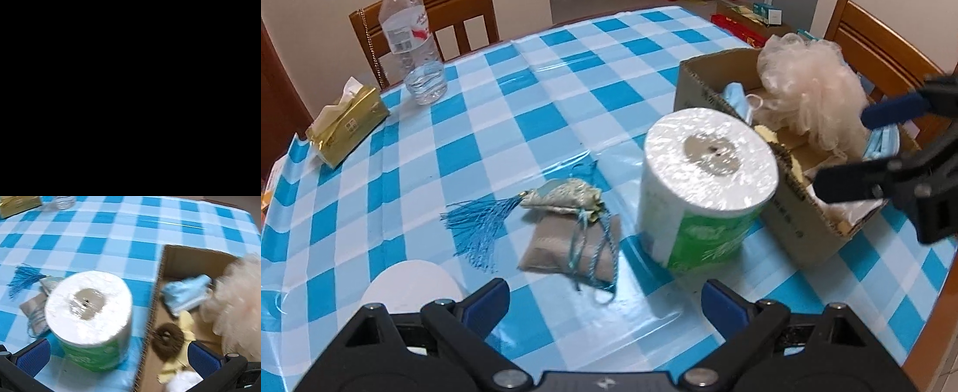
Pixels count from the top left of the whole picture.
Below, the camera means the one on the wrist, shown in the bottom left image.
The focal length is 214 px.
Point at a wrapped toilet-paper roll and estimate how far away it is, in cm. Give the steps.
Pixel: (90, 313)
Endpoints: (46, 318), (131, 322)
Apparent size = √((131 − 46)² + (322 − 318)²) = 85 px
Physical size ≈ 9.4 cm
Depth = focal length × physical size ÷ apparent size = 214 × 9.4 ÷ 85 = 23.7 cm
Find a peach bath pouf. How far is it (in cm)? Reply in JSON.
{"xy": [256, 313], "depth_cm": 21.0}
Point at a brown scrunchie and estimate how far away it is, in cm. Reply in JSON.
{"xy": [169, 339], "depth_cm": 27.6}
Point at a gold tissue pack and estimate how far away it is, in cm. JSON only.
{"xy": [20, 198], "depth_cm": 54.1}
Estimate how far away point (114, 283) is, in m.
0.25
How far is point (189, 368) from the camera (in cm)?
26.7
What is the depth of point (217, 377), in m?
0.07
